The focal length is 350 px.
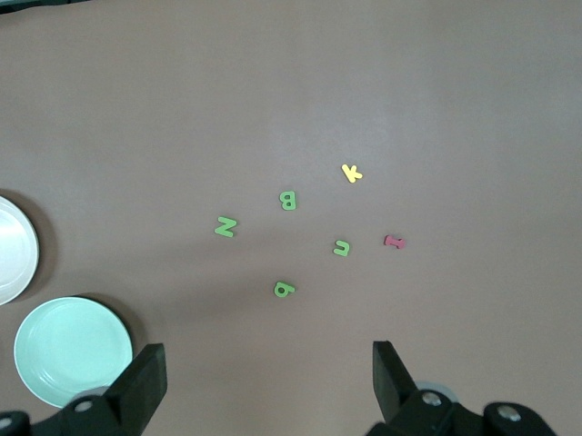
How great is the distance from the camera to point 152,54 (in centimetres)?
57.1

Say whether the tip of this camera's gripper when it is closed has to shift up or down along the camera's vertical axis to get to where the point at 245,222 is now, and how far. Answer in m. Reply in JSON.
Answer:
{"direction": "up", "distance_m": 0.054}

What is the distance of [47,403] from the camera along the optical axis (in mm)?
623

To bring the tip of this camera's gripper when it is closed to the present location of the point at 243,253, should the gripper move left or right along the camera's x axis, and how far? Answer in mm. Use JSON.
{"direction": "left", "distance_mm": 74}

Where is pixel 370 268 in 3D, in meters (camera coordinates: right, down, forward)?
(0.133, 0.084, 0.602)

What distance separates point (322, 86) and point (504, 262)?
0.43 metres

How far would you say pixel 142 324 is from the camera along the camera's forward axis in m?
0.61

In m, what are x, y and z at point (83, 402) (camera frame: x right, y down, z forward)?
(-0.062, 0.054, 0.102)

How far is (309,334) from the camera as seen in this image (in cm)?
61.3

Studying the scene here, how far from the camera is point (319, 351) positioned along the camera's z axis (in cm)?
61.6

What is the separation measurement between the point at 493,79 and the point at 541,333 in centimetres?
44.7

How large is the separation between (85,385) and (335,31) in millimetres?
741

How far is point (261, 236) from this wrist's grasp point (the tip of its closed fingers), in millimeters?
437

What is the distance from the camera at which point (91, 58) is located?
1.875ft

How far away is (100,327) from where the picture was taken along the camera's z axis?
0.61 metres

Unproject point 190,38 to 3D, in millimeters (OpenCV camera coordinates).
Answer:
(-167, -295, 569)

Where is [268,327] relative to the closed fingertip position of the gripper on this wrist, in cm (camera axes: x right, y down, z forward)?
(-3.1, 12.8, 44.8)

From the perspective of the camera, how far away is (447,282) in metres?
0.60

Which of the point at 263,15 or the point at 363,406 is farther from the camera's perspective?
the point at 363,406

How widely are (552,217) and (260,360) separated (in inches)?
22.03

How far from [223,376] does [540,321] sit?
1.857 ft

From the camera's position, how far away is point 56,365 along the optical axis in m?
0.61

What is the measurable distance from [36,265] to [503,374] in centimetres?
84.0
